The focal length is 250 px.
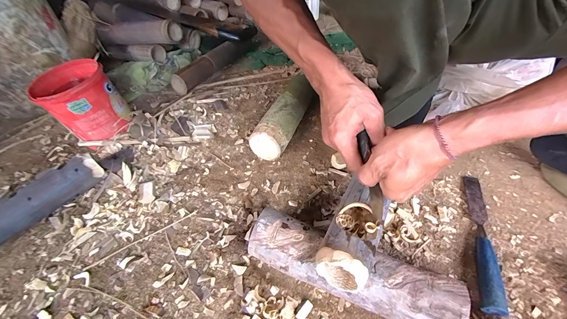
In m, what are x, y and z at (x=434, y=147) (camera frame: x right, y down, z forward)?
(0.135, -0.011, 0.227)

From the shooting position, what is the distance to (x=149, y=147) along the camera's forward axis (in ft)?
1.808

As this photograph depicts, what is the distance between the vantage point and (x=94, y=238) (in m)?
0.438

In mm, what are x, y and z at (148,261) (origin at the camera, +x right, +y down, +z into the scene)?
(-214, 163, 403)

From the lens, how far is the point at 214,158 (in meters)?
0.551

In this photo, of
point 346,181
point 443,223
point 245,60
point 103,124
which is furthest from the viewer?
point 245,60

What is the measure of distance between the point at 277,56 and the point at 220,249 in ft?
2.021

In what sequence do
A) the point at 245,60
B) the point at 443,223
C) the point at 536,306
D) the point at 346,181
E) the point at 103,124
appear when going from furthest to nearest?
the point at 245,60 > the point at 103,124 > the point at 346,181 > the point at 443,223 > the point at 536,306

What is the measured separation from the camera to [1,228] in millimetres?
420

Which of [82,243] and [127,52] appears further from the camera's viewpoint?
[127,52]

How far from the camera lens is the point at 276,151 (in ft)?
1.611

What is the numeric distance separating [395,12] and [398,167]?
0.438 feet

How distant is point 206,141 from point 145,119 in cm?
16.3

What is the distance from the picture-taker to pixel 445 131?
219 millimetres

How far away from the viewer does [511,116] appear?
0.199m

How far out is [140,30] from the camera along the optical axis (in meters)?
0.723

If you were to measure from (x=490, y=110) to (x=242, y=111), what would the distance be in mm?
530

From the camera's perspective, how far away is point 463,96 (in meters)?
0.577

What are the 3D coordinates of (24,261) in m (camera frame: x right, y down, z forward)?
(-0.429, 0.170, 0.421)

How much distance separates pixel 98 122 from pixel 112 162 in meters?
0.111

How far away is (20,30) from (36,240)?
20.03 inches

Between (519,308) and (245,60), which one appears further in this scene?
(245,60)

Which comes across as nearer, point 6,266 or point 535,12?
point 535,12
